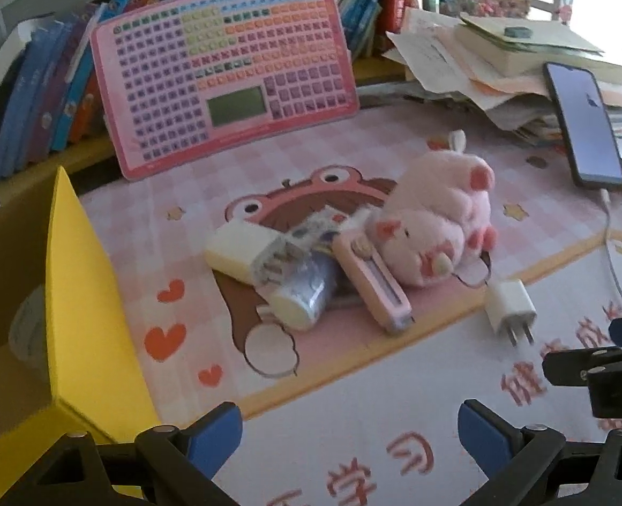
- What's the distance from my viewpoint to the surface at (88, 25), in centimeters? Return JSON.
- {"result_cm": 40.9}
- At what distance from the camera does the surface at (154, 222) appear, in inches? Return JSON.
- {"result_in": 15.2}
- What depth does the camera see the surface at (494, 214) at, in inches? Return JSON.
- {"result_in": 13.5}
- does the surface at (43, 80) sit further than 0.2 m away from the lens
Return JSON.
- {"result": true}
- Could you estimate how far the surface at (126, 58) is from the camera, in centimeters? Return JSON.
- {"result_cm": 41.5}
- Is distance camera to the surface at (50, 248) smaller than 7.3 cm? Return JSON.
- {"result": false}
